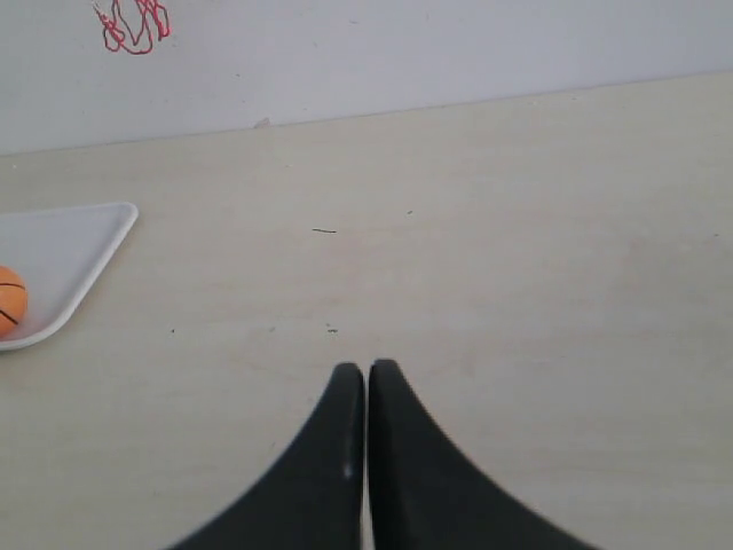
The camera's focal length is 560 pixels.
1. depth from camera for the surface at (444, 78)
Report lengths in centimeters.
64.2 centimeters
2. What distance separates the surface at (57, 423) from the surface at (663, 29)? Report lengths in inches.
25.8 inches
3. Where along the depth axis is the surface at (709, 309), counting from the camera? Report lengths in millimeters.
337 millimeters
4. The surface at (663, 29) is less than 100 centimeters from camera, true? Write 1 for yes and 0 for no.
1
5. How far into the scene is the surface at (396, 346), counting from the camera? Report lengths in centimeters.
34.8 centimeters
